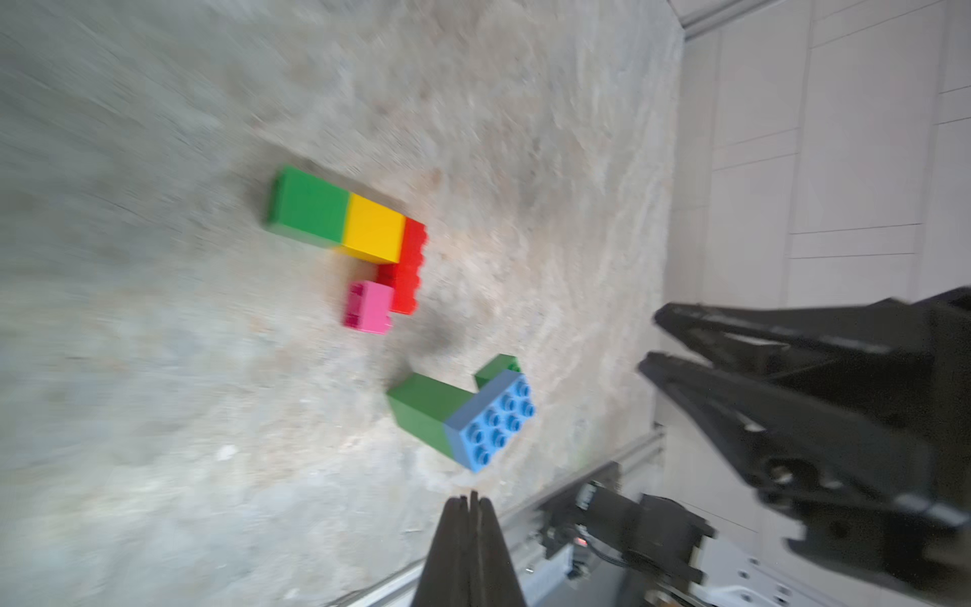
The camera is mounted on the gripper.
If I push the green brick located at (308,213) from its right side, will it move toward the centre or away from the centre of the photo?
away from the centre
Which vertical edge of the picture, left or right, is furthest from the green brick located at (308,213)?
right
